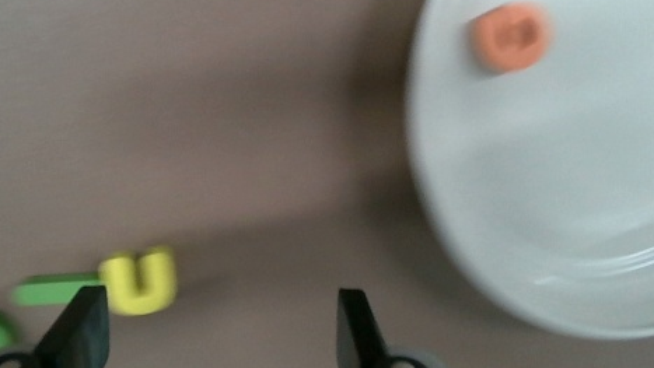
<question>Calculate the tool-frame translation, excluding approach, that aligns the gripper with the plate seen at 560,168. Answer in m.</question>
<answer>right 0.14 m / up 0.03 m</answer>
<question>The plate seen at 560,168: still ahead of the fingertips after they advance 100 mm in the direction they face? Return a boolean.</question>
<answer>false</answer>
